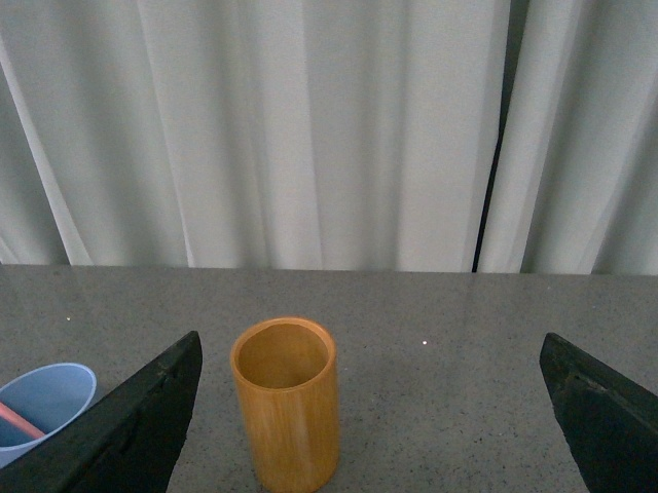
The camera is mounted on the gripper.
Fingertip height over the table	28.0 centimetres.
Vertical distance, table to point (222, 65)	30.3 centimetres.
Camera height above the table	35.0 centimetres.
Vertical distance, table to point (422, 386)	0.0 centimetres.
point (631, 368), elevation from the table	0.0 centimetres.
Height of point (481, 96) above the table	26.4 centimetres.
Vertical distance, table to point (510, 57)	30.3 centimetres.
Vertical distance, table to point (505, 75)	28.2 centimetres.
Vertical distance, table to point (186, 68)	30.3 centimetres.
